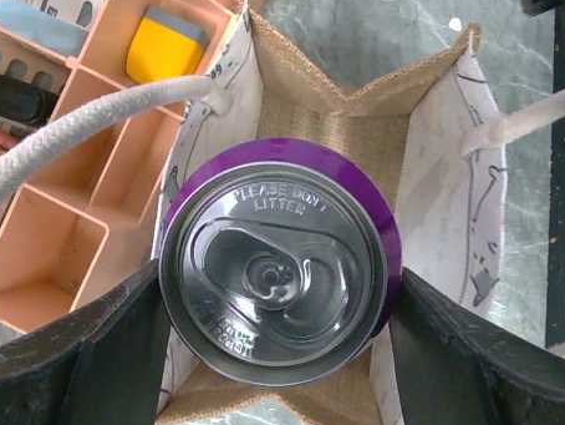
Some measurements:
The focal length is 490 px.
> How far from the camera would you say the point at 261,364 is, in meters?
0.123
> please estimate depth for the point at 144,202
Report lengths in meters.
0.368
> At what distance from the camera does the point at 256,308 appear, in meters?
0.120
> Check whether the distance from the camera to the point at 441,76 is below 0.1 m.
No
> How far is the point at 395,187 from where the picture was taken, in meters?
0.362
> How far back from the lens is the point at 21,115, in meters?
0.324
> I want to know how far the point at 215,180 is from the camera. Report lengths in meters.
0.116
